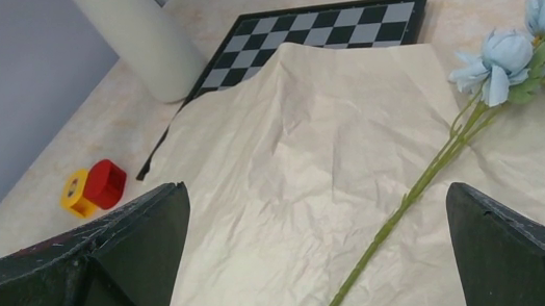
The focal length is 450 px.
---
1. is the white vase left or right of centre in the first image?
Left
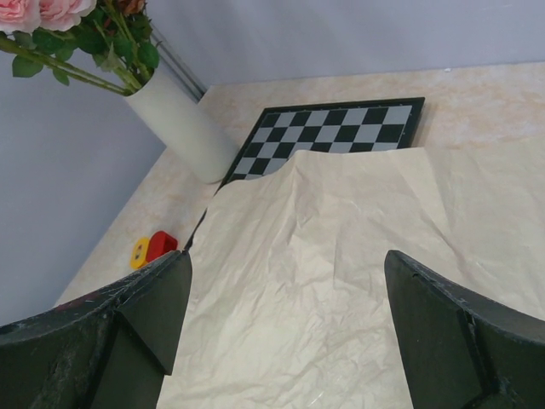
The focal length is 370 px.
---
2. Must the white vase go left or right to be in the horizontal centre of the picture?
Right
